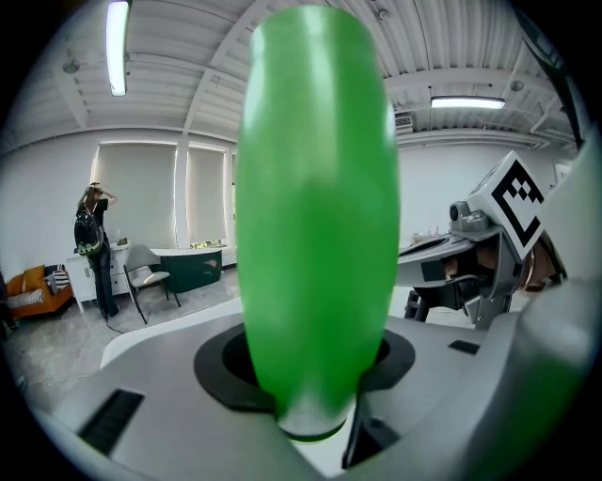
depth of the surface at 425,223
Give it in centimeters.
~226.2cm
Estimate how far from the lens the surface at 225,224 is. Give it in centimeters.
~271.4cm
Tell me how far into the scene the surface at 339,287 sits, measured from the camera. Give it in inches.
~1.4in
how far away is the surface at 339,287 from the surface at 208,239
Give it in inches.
~120.2in
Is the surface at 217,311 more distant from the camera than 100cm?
No
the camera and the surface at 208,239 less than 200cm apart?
No
